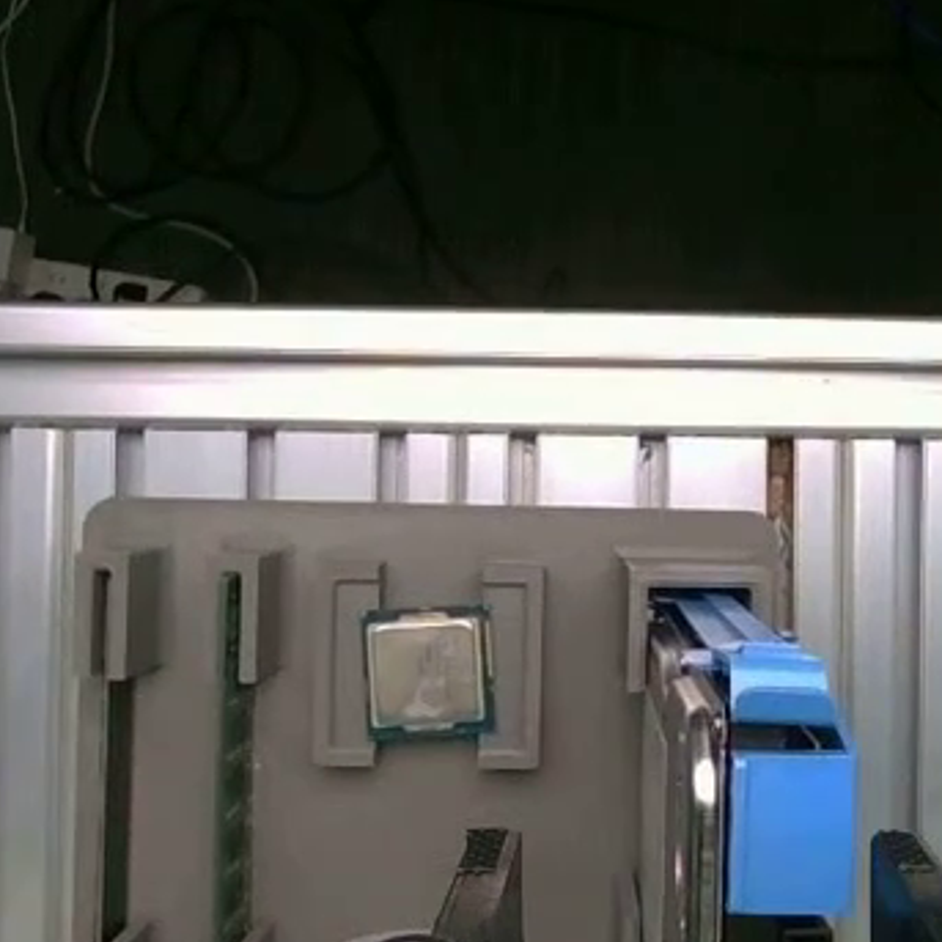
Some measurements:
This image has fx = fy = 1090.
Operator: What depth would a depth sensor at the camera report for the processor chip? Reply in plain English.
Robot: The processor chip appears at a camera distance of 31.1 cm.
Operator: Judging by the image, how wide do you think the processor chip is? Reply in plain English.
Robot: The processor chip measures 3.5 cm across.
